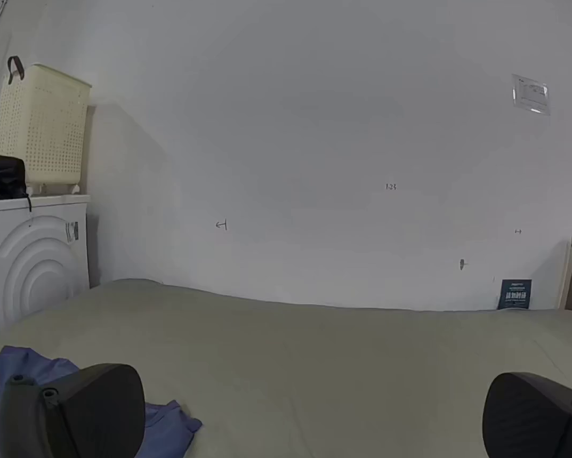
depth at the spot at (x=411, y=227): 1.095 m
depth at the spot at (x=427, y=214): 1.083 m
depth at the spot at (x=156, y=290): 1.095 m
depth at the spot at (x=474, y=132): 1.028 m
depth at the spot at (x=356, y=294): 1.138 m
